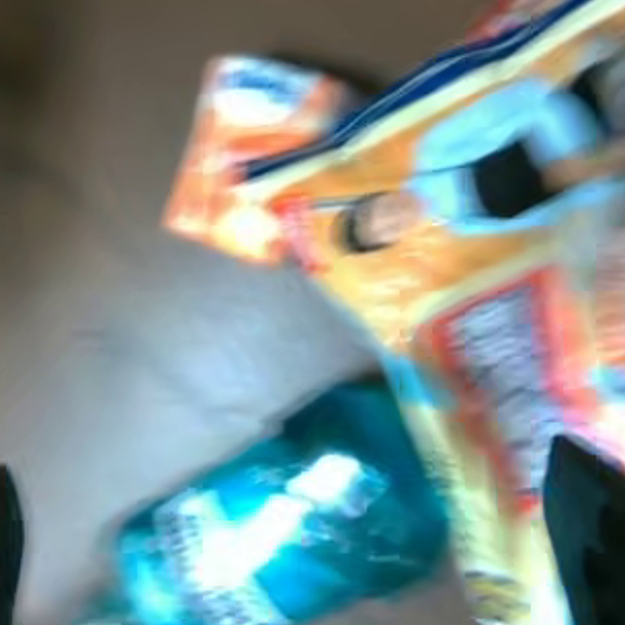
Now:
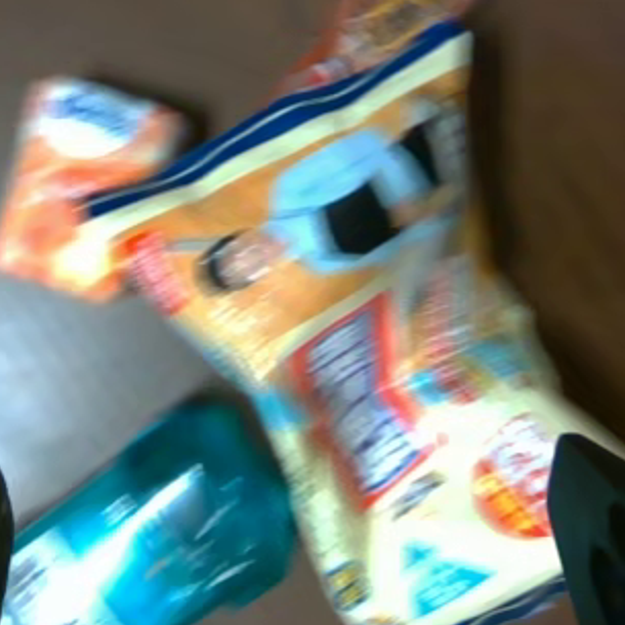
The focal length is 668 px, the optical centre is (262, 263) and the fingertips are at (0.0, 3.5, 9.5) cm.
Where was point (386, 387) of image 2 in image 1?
[554, 379]
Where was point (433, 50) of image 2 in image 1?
out of view
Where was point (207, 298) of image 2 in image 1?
[345, 260]
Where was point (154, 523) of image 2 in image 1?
[304, 500]
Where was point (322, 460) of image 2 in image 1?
[474, 452]
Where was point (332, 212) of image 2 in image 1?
[479, 170]
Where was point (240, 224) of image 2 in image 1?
[381, 185]
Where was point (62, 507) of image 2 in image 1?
[219, 470]
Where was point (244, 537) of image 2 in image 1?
[394, 528]
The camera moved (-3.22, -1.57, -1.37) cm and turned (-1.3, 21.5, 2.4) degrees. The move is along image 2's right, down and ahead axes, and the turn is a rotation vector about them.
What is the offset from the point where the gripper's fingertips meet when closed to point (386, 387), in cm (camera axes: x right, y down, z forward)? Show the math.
In image 1: (554, 379)
Lens distortion: small
With the camera's turn undone = (554, 379) rotated by (1.3, -21.5, -2.4) degrees = (290, 348)
Parallax in x = 290 − 386 = -96 px
Pixels from centre = 290 − 262 = 28 px
Depth = (focal length × move right − pixels from centre × move ahead) ÷ parallax = (668 × (-3.22) − 28 × (-1.37)) ÷ (-96) = (-2150.96 − (-38.36)) ÷ (-96) = -2112.6 ÷ (-96) = 22.0 cm
Right of the camera = (x − centre x) × depth ÷ focal length = (386 − 262) × 22.0 ÷ 668 = 4.1 cm
Down from the camera = (y − centre y) × depth ÷ focal length = (387 − 263) × 22.0 ÷ 668 = 4.1 cm
From the fingertips = (right, down, depth) − fingertips = (4.1, 4.1, 22.0) − (0.0, 3.5, 9.5) = (4.1, 0.6, 12.5) cm
If I closed now, would that point be between the fingertips? no
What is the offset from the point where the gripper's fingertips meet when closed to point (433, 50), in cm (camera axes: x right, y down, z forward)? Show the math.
In image 1: out of view, so can't triangulate
Depth ≈ 21.0 cm
Right of the camera = (x − centre x) × depth ÷ focal length = (433 − 262) × 21.0 ÷ 668 = 5.4 cm
Down from the camera = (y − centre y) × depth ÷ focal length = (50 − 263) × 21.0 ÷ 668 = -6.7 cm
From the fingertips = (right, down, depth) − fingertips = (5.4, -6.7, 21.0) − (0.0, 3.5, 9.5) = (5.4, -10.2, 11.5) cm
If I closed now, would that point be between the fingertips? no
